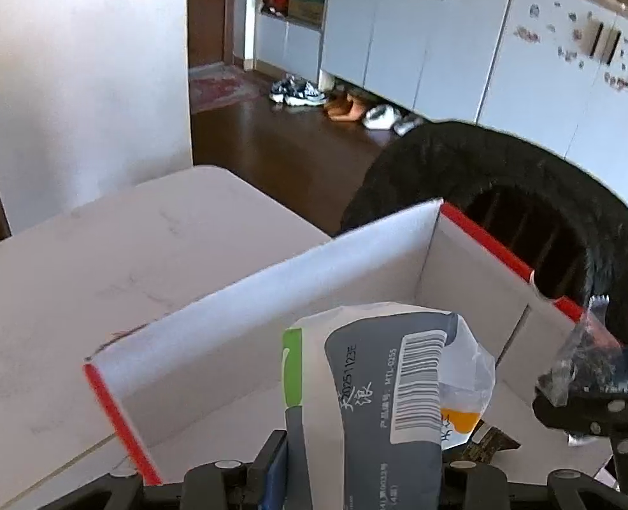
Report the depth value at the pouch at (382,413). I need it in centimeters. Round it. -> About 11 cm
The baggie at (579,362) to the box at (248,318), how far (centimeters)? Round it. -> About 20 cm
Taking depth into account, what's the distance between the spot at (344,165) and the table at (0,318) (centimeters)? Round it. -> About 186 cm
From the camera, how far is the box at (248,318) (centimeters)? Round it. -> About 30 cm
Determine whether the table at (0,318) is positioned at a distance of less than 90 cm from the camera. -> Yes
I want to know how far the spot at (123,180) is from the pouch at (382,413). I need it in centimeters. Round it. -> About 128 cm
